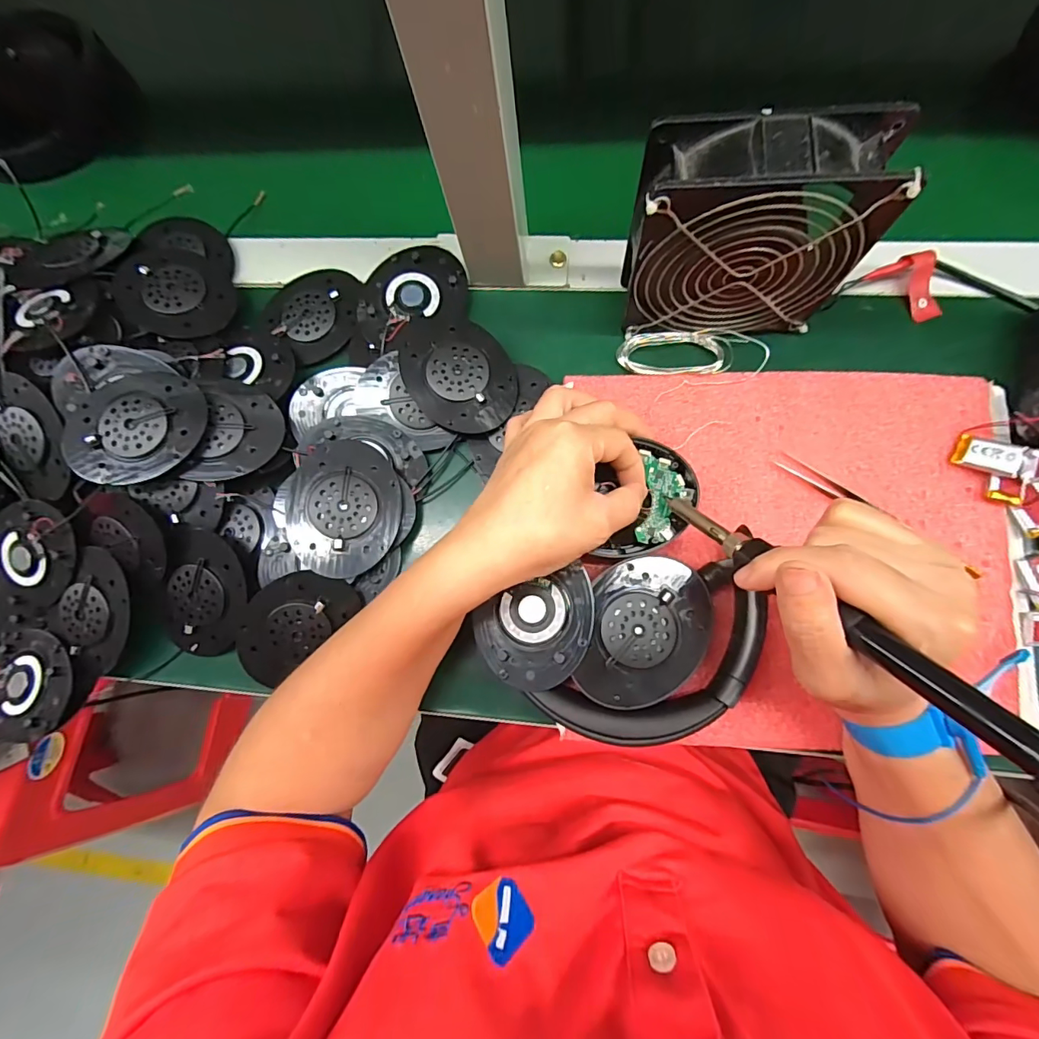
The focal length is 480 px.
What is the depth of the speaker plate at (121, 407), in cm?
30.4
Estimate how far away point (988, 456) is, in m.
0.286
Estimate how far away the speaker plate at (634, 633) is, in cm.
26.8
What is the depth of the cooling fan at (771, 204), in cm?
27.1
